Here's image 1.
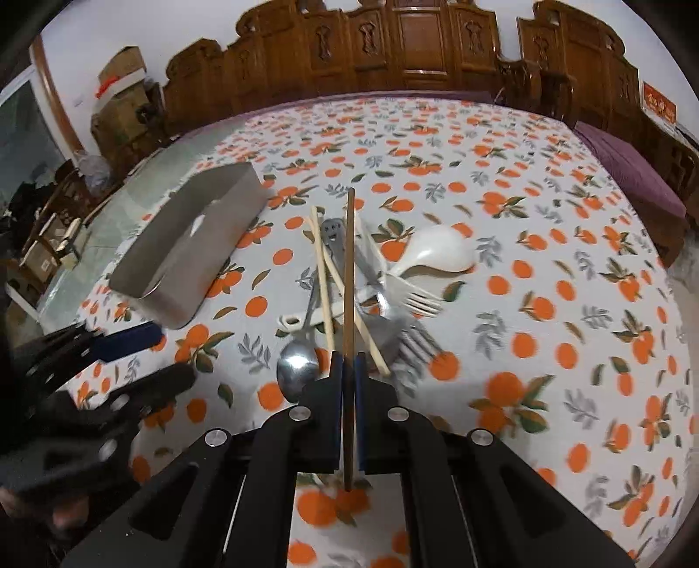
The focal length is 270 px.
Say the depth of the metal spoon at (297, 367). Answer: 7.2 inches.
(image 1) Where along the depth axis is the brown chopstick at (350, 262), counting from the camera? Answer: 5.9 inches.
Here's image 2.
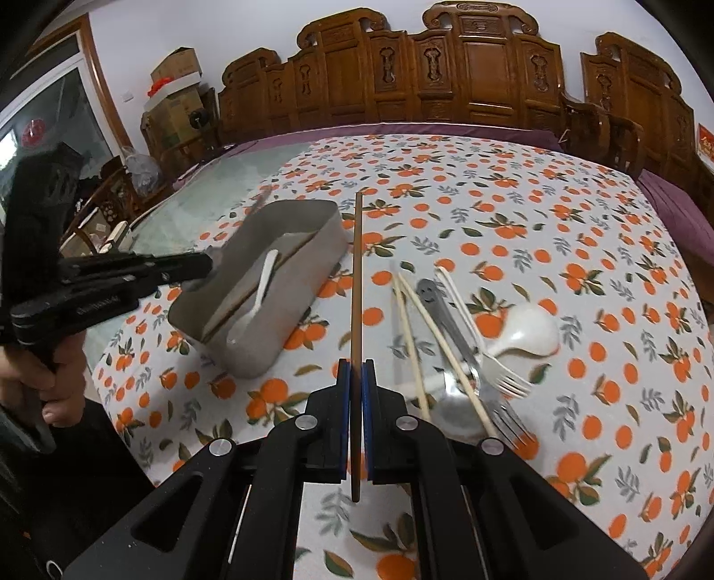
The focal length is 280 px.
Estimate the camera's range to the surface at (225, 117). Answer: 58.7 inches.
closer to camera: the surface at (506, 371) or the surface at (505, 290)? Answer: The surface at (506, 371).
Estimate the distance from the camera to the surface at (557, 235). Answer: 10.6 inches.
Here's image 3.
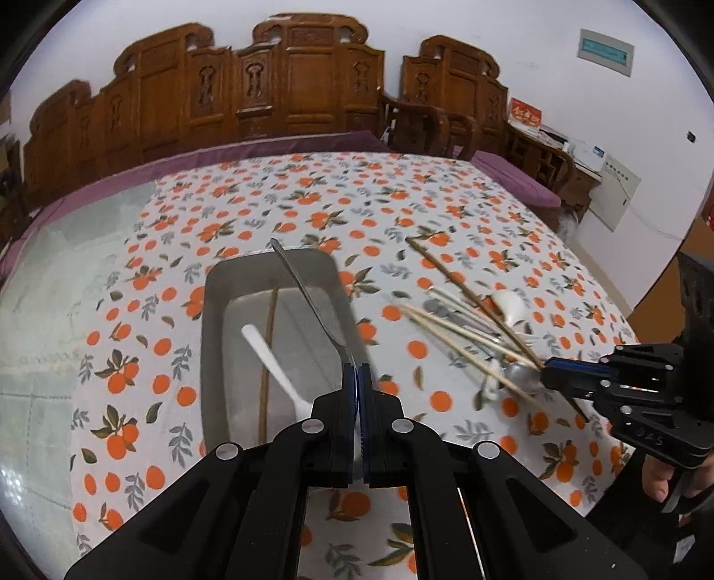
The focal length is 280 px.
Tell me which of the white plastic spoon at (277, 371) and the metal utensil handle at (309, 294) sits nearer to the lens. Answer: The white plastic spoon.
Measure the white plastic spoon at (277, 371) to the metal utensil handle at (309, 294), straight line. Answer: 3.7 inches.
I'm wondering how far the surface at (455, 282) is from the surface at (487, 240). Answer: 5.8 inches.
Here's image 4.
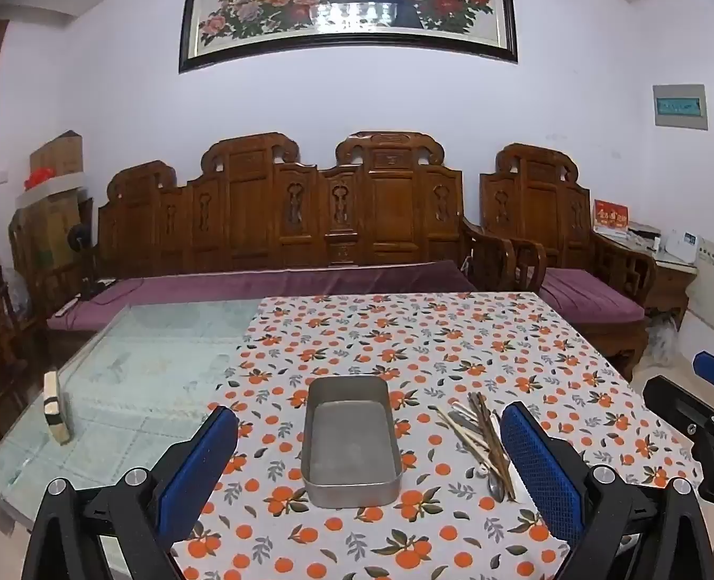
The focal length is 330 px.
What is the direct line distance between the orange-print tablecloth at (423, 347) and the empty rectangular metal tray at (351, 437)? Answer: 11.3 inches.
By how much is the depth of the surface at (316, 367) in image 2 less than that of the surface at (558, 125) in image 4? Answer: 45.7 inches.
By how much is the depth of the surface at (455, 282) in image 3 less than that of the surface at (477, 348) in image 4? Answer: 13.1 inches.
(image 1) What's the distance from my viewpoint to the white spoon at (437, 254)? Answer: 7.7 inches.
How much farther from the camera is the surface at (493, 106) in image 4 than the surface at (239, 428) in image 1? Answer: 48.5 inches.
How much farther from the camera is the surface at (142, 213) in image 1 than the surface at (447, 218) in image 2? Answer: 4.2 inches.
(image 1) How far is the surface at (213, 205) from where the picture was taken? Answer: 13.5 inches.
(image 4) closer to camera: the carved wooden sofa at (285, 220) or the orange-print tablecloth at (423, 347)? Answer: The orange-print tablecloth.
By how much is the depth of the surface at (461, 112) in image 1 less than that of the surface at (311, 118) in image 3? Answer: 23.2 inches.
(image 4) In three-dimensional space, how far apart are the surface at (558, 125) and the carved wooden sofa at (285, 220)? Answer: 62.0 inches.
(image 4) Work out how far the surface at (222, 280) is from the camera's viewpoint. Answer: 55.2 inches.
